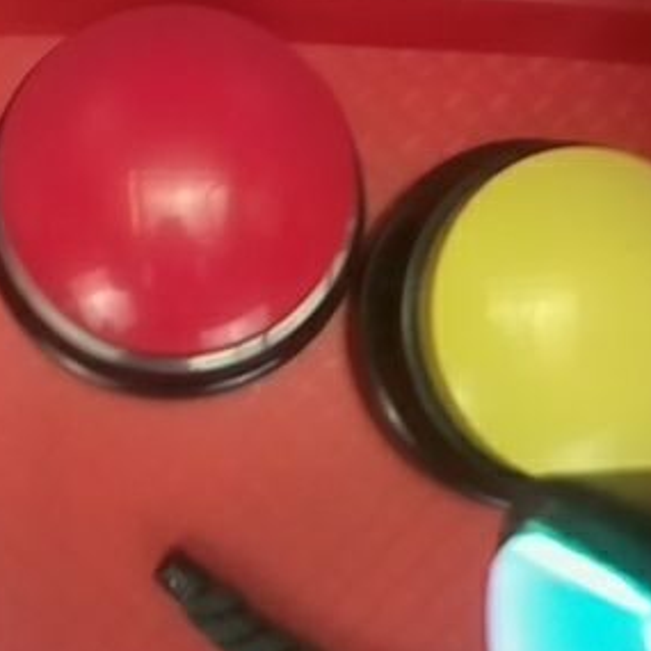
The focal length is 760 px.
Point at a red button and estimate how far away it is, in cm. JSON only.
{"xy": [174, 181], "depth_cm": 14.2}
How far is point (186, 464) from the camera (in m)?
0.176
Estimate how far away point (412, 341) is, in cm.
15.6
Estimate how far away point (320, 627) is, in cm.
17.6
